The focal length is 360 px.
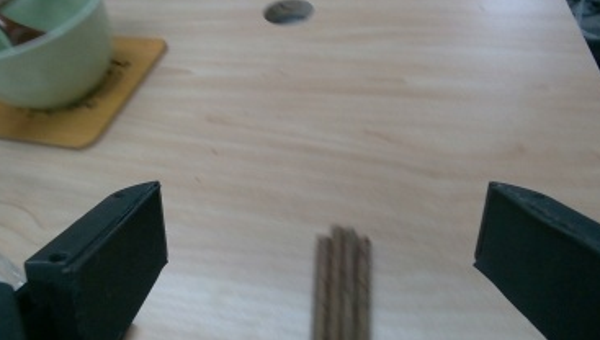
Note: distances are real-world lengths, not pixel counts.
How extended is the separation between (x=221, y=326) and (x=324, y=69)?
20.6 centimetres

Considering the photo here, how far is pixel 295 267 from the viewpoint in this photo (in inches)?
7.44

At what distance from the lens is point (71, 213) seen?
22.0 centimetres

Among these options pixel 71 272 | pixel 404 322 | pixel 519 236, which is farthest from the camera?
pixel 404 322

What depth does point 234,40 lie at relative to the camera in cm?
32.8

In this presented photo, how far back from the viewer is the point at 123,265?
0.071 meters

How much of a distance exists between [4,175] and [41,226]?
0.065 metres

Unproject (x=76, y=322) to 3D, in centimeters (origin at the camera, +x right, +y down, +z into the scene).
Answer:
(-3.8, 2.6, 5.8)

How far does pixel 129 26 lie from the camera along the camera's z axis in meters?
0.359

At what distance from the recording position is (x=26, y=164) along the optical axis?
0.818 ft

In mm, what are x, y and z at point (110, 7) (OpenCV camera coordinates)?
(-213, -182, 390)

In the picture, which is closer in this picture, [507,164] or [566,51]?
[507,164]

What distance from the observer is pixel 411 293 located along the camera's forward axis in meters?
0.177

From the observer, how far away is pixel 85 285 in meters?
0.060

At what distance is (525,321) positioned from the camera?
166mm

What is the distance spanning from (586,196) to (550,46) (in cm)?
14.5

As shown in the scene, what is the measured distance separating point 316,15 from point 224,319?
0.284 m

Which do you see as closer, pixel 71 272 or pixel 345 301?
pixel 71 272

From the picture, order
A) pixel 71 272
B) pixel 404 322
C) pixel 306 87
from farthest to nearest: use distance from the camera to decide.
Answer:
pixel 306 87 → pixel 404 322 → pixel 71 272

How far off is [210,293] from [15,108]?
244 mm

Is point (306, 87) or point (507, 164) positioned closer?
point (507, 164)

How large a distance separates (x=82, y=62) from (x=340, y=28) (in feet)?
0.705

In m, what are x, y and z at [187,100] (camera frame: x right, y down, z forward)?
(-0.090, -0.055, 0.280)
